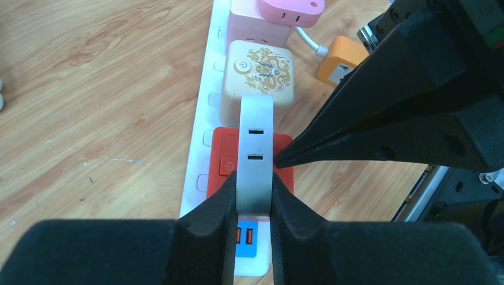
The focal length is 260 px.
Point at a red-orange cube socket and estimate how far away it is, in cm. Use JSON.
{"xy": [224, 139], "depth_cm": 18.1}
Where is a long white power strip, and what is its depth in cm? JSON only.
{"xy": [251, 266], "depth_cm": 20.8}
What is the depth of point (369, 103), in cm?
10.5
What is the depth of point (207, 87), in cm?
25.9
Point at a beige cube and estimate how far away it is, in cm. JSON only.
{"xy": [260, 63], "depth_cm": 20.6}
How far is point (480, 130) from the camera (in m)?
0.072
